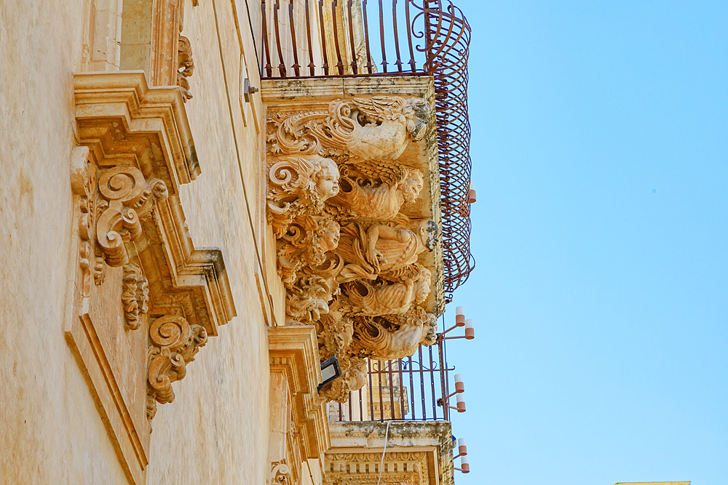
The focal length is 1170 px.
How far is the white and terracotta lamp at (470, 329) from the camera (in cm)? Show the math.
Endpoints: (469, 318), (469, 339)
Physical size ~ 24.3 cm
Size in pixels = 339 - 318 = 21 px
Distance from the camera = focal length * physical size / size in pixels = 1170 * 24.3 / 21 = 1353.9 cm
